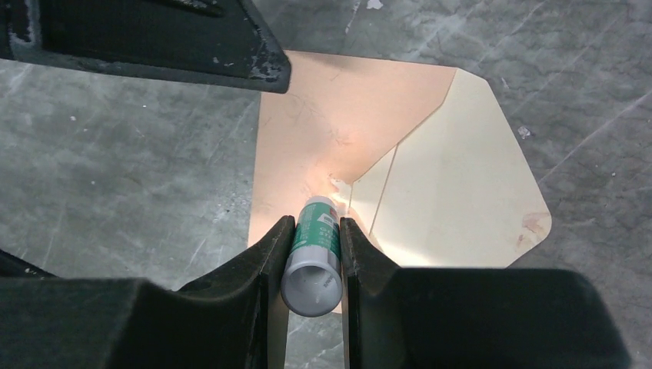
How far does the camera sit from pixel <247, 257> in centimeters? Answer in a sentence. I'd estimate 9.6 centimetres.
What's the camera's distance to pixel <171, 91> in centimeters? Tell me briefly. 21.2 centimetres, roughly.
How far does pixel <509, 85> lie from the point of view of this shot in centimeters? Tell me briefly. About 18.7 centimetres from the camera.
